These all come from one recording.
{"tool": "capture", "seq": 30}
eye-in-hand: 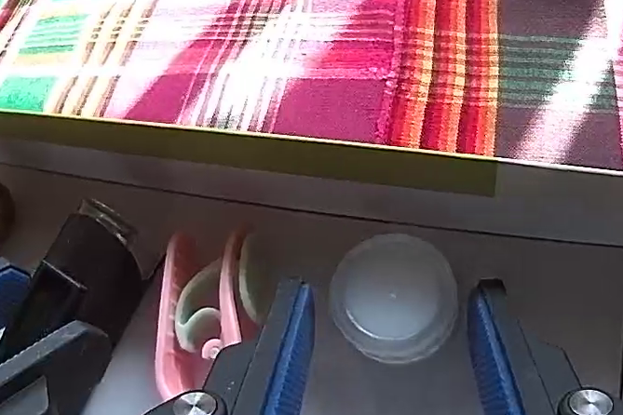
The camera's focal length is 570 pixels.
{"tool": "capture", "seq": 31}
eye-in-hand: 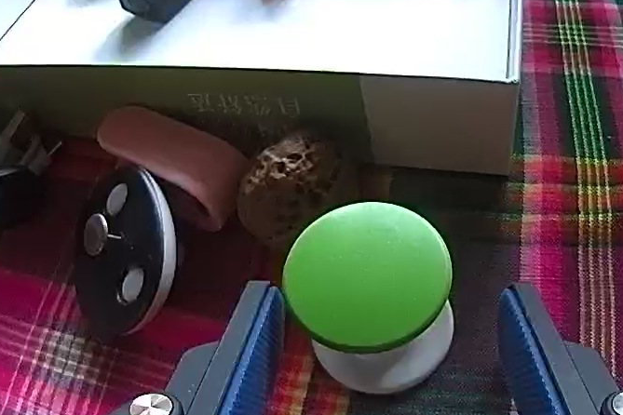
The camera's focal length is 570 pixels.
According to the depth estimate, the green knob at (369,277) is 10.9 cm from the camera.
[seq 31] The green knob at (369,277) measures 3.1 cm across.
